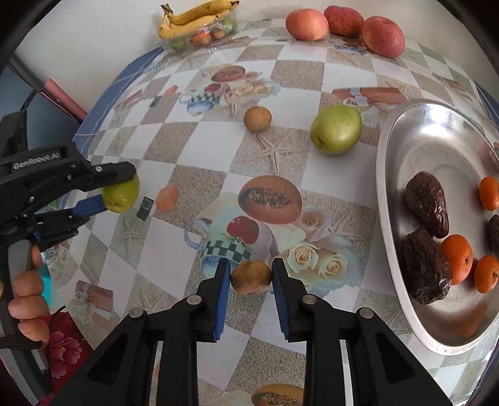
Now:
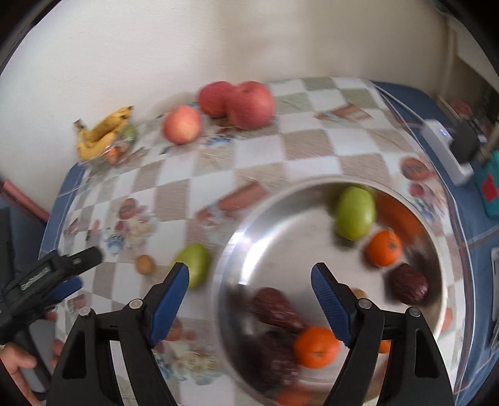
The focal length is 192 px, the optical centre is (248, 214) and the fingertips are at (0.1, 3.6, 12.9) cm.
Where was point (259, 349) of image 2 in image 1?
[419, 249]
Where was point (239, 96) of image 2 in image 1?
[378, 23]
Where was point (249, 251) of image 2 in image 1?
[405, 138]
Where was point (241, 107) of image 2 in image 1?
[380, 31]
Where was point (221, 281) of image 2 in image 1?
[385, 155]
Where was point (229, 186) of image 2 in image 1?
[371, 82]
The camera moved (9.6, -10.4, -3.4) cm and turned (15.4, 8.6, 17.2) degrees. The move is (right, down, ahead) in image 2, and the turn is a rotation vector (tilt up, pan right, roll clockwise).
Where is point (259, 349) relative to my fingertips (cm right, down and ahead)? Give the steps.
In image 1: (419, 249)
Lens distortion: too large to triangulate
Depth ≈ 13.5 cm
Right of the camera ≈ 1.0 cm
Down from the camera ≈ 11.5 cm
Offset = (right, down, depth) − fingertips = (1.0, 11.5, 13.5) − (0.1, 3.6, 12.9) = (0.9, 7.9, 0.6) cm
Would closing now pinch that exact spot? no
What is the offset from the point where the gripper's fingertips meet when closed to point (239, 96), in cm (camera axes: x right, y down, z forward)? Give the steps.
In image 1: (378, 23)
Lens distortion: too large to triangulate
Depth ≈ 24.2 cm
Right of the camera ≈ -1.3 cm
Down from the camera ≈ -17.4 cm
Offset = (right, down, depth) − fingertips = (-1.3, -17.4, 24.2) − (0.1, 3.6, 12.9) = (-1.4, -21.0, 11.3) cm
Would closing now pinch that exact spot? no
